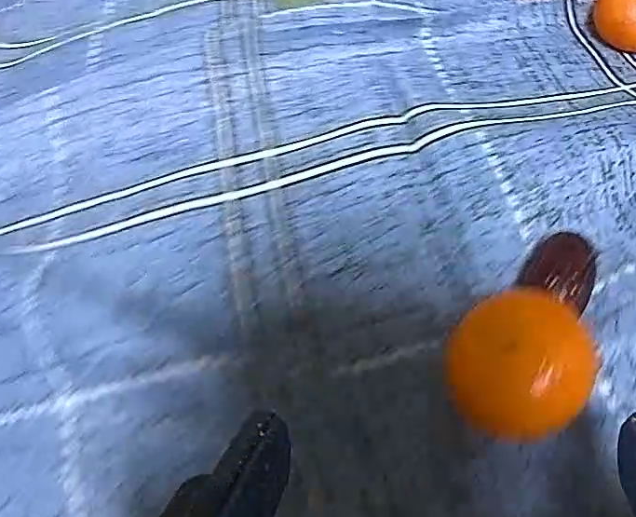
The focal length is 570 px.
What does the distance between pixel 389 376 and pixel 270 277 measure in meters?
0.05

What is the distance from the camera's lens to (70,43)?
0.861ft

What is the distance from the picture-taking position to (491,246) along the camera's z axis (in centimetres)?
16.1

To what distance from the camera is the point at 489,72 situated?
210mm

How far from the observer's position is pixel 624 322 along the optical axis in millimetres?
139

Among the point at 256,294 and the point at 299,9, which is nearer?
the point at 256,294

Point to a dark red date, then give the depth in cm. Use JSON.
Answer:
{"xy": [559, 267], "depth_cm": 14.2}

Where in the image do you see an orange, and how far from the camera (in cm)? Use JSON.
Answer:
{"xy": [519, 365], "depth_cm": 11.8}

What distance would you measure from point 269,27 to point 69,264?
0.388ft

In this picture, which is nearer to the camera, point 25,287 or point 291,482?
point 291,482

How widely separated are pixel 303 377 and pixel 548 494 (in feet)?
0.23

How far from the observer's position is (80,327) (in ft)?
0.52

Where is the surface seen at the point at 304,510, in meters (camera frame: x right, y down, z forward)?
(-0.006, 0.061, 0.131)

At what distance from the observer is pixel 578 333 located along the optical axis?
0.12 metres

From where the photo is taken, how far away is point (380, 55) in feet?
0.72

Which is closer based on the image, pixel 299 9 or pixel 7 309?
pixel 7 309

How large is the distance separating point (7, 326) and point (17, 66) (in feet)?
0.53

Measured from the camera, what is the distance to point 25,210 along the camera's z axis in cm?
20.3

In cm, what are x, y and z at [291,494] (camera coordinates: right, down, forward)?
(-0.9, 5.8, 13.4)
